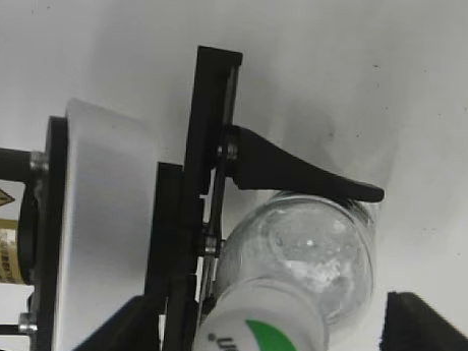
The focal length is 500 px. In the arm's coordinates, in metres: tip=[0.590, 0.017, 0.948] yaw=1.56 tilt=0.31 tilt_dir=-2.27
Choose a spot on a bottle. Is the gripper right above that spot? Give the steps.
Bottle: at (293, 285)
Where the gripper would land: (272, 330)
Gap right in the image ≈ 0.005 m
Gap up in the image ≈ 0.011 m
Image right, in the arm's axes = (cos(yaw), sin(yaw)) = (cos(1.56), sin(1.56)) = (0.011, 1.000)
Image up, in the arm's axes = (-sin(yaw), cos(yaw)) = (-1.000, 0.011)
Move = gap right × image right + gap up × image up = 0.005 × (0.011, 1.000) + 0.011 × (-1.000, 0.011) = (-0.011, 0.005) m
Target = tip + move = (0.590, 0.017) + (-0.011, 0.005) = (0.579, 0.022) m
Length of the move = √((-0.011)² + 0.005²) = 0.012 m
Lined up (within 0.02 m)? 0.012 < 0.02, so yes
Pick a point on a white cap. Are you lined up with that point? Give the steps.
White cap: at (259, 346)
Where the gripper would land: (272, 330)
Gap right in the image ≈ 0.000 m
Gap up in the image ≈ 0.002 m
Image right, in the arm's axes = (cos(yaw), sin(yaw)) = (cos(1.56), sin(1.56)) = (0.011, 1.000)
Image up, in the arm's axes = (-sin(yaw), cos(yaw)) = (-1.000, 0.011)
Move = gap right × image right + gap up × image up = 0.000 × (0.011, 1.000) + 0.002 × (-1.000, 0.011) = (-0.002, 0.000) m
Target = tip + move = (0.590, 0.017) + (-0.002, 0.000) = (0.588, 0.017) m
Length of the move = √((-0.002)² + 0.000²) = 0.002 m
Lined up (within 0.02 m)? 0.002 < 0.02, so yes
